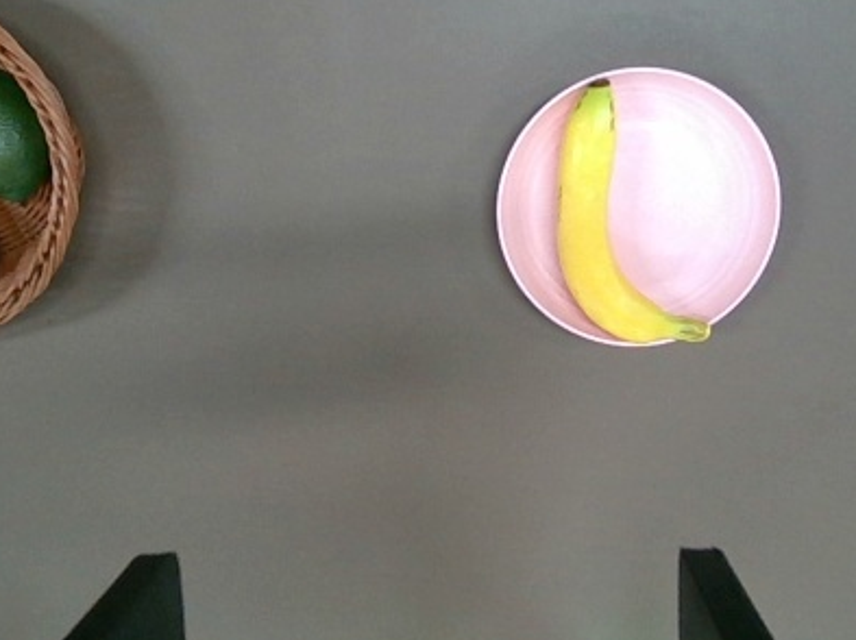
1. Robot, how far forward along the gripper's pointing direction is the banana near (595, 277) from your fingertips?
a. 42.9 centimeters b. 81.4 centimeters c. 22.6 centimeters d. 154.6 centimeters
a
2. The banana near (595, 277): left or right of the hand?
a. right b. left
a
